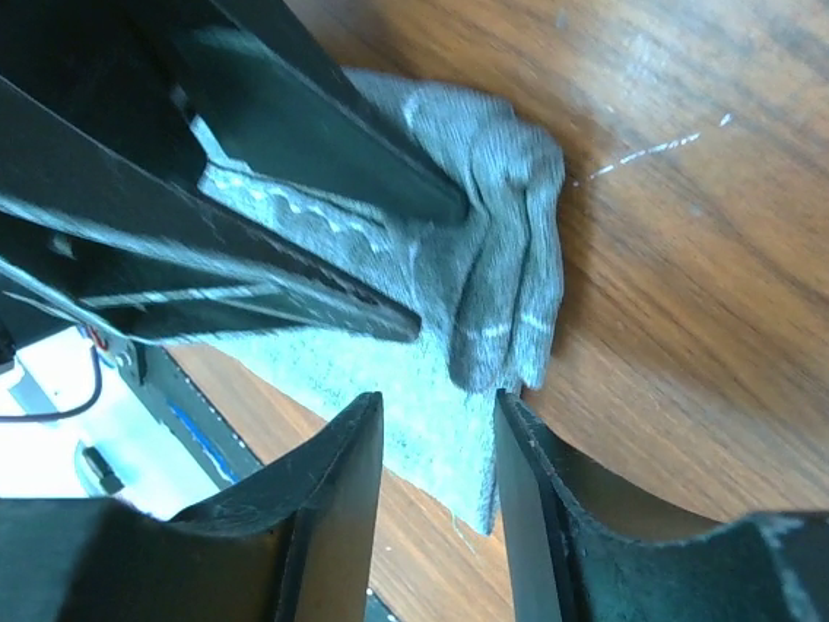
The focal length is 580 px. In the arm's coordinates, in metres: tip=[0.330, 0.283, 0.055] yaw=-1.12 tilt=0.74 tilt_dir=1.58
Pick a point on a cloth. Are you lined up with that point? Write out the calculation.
Cloth: at (480, 281)
Where the gripper would land if it went straight down: (488, 362)
Error right in the image: about -0.007 m
Error up in the image: about 0.023 m
Image right, in the arm's axes = (cos(yaw), sin(yaw)) = (cos(-1.12), sin(-1.12)) = (0.436, -0.900)
Image up, in the arm's axes = (-sin(yaw), cos(yaw)) = (0.900, 0.436)
Move = error right * image right + error up * image up = -0.007 * (0.436, -0.900) + 0.023 * (0.900, 0.436) = (0.018, 0.016) m
Target = tip + move = (0.330, 0.283) + (0.018, 0.016) = (0.348, 0.299) m
Distance to move = sqrt(0.018^2 + 0.016^2) = 0.024 m
Lined up (within 0.02 m)? 0.024 >= 0.02, so no
